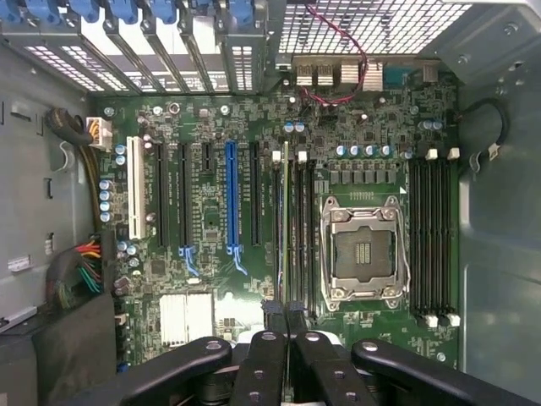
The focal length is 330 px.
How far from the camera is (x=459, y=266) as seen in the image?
306 mm

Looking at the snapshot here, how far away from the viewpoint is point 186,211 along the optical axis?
0.958 feet

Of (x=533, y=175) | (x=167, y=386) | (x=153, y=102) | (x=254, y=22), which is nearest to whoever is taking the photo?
(x=167, y=386)

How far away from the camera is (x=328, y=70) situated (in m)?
0.280

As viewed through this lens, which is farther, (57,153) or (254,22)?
(57,153)

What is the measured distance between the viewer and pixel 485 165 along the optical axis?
0.272 meters

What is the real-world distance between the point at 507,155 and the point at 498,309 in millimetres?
120

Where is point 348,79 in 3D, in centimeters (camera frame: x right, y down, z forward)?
(6.4, -10.4, 27.0)

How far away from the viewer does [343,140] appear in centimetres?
29.9

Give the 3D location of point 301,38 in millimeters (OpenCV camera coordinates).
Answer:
(22, -118, 232)

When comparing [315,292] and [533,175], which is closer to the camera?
[533,175]

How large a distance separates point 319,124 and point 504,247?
6.96 inches

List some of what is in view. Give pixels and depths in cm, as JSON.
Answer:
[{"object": "motherboard", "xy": [211, 253], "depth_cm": 29.6}, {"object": "CPU socket", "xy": [363, 249], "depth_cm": 29.9}]

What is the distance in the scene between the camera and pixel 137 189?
27.8 cm

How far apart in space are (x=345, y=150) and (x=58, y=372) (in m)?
0.264

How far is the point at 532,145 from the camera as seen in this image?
223 millimetres

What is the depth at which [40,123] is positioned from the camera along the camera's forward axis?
222mm

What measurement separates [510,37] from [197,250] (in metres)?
0.268
